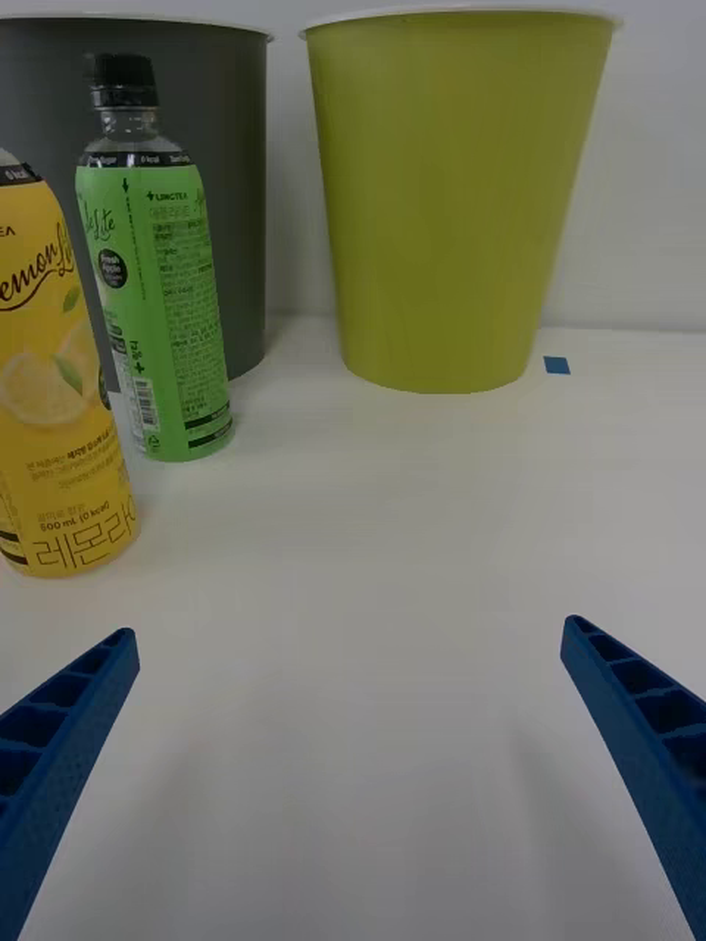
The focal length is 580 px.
the green-label bottle at (153, 287) breadth: 2.5 inches
depth reading for the green-label bottle at (153, 287): 11.6 inches
more remote of the light green bin at (450, 191) and the yellow-label bottle at (55, 410): the light green bin
camera range to the gray bin at (221, 162): 14.8 inches
